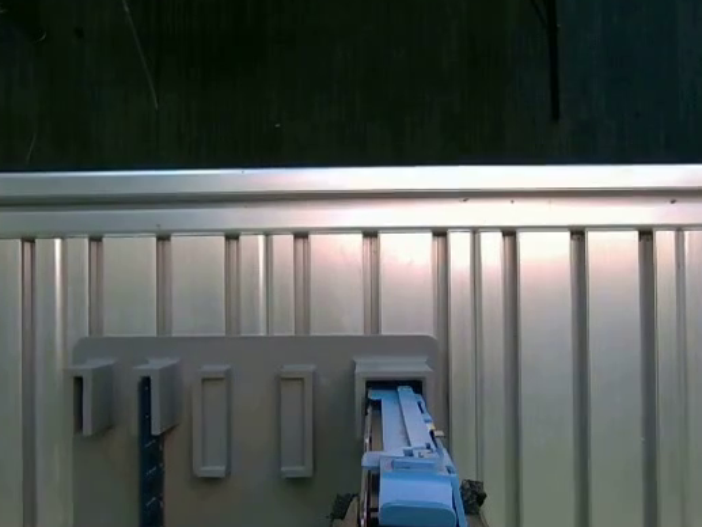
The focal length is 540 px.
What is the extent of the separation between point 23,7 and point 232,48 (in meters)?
0.46

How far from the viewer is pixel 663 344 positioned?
0.30 m

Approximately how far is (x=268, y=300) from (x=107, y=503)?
14.4cm

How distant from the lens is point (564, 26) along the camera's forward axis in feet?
3.75

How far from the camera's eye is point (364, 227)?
0.31 metres

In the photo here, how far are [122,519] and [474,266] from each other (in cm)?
24.4

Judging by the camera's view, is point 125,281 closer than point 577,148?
Yes

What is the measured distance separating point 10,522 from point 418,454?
27.9cm

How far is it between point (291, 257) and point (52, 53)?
3.750 feet

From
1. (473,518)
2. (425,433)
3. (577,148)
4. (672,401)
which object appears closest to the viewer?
(473,518)

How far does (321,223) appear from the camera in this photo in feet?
1.01

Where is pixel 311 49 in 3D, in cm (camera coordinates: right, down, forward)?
(-8.1, -44.5, 114.6)

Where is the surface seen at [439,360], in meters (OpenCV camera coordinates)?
(0.049, 0.054, 0.297)

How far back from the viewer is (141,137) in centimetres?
115.1

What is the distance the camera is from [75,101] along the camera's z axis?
3.829 feet

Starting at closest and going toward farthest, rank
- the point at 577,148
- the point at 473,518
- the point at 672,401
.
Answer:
the point at 473,518 < the point at 672,401 < the point at 577,148

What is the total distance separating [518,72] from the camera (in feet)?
3.71

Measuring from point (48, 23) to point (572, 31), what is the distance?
111.4 cm

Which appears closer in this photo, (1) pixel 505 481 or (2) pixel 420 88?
(1) pixel 505 481

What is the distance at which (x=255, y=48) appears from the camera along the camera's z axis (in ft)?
3.77

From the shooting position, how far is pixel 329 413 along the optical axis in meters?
0.29

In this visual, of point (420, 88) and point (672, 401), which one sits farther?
point (420, 88)

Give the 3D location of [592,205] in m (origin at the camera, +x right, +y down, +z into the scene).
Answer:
(0.139, -0.033, 0.305)
